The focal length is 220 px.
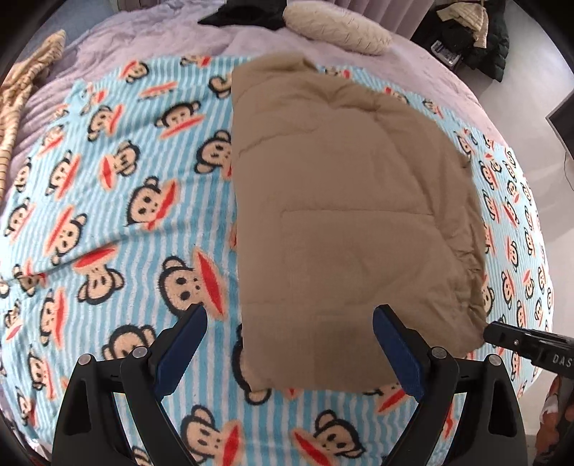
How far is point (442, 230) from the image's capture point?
164 mm

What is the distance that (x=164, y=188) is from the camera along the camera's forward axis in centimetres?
23.7

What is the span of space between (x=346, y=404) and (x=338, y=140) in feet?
0.863

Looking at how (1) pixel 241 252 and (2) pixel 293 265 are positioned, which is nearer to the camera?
(2) pixel 293 265

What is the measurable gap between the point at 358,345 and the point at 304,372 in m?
0.041

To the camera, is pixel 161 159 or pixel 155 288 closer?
pixel 155 288

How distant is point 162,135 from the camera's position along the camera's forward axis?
26.3 cm

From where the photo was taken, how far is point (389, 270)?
0.141 metres

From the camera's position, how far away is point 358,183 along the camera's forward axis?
15.6 centimetres

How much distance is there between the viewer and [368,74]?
397 mm

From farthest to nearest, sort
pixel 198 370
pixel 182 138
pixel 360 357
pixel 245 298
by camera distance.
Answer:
pixel 182 138
pixel 198 370
pixel 245 298
pixel 360 357

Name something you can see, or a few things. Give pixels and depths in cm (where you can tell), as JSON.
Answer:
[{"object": "tan padded garment", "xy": [344, 222], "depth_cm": 14.8}, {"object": "cream pillow", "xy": [337, 28]}, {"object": "striped cream garment", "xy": [21, 93]}, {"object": "blue striped monkey-print blanket", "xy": [118, 200], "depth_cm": 22.1}, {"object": "lilac bed cover", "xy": [150, 39]}, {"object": "black cloth", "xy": [250, 15]}]

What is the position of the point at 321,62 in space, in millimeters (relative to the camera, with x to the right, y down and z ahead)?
(78, -437, 394)

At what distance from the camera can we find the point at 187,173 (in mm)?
248

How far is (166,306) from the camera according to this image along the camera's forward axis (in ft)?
0.653

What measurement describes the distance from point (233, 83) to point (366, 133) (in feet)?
0.641

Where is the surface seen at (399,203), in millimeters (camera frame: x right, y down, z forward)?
(86, -33, 157)

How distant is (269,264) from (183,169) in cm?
19.2
